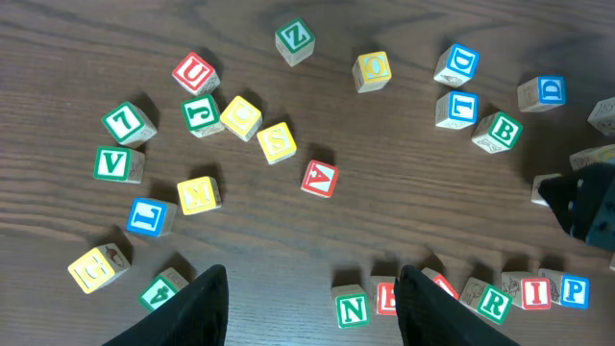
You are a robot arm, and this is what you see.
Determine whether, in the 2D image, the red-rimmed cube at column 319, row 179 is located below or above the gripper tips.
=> The red-rimmed cube at column 319, row 179 appears above the gripper tips in the 2D image.
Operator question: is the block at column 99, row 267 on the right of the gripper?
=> No.
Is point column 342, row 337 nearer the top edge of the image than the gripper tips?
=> No.
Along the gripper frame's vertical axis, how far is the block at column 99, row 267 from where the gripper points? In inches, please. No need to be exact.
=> You'd move 5 in down.
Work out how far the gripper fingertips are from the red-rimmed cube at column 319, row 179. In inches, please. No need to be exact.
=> I estimate 8 in.
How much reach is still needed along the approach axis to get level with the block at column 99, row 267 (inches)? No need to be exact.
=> 5 in ahead.
